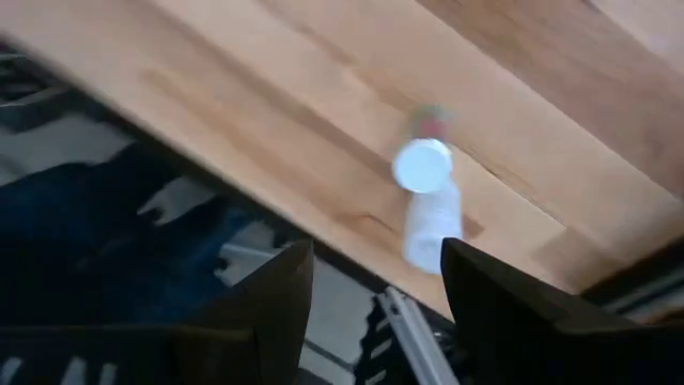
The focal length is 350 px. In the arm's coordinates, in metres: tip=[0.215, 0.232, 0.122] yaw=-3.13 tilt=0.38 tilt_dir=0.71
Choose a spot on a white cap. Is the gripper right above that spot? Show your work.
White cap: pixel (421, 166)
Spot straight below the gripper: (417, 147)
Error right in the image ≈ 0.003 m
Error up in the image ≈ -0.009 m
Image right, in the arm's axes = (cos(yaw), sin(yaw)) = (cos(-3.13), sin(-3.13)) = (-1.000, -0.012)
Image up, in the arm's axes = (-sin(yaw), cos(yaw)) = (0.012, -1.000)
Move = error right × image right + error up × image up = 0.003 × (-1.000, -0.012) + (-0.009) × (0.012, -1.000) = (-0.003, 0.009) m
New position = tip + move = (0.215, 0.232) + (-0.003, 0.009) = (0.212, 0.241) m
Length of the move = √((-0.003)² + 0.009²) = 0.009 m
Lined up (within 0.02 m)? 0.009 < 0.02, so yes
